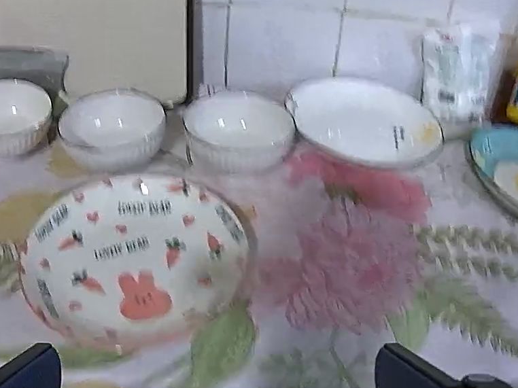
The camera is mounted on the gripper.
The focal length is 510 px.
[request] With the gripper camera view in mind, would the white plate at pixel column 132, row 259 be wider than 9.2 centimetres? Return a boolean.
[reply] true
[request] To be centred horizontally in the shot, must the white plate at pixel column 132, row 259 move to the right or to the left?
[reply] right
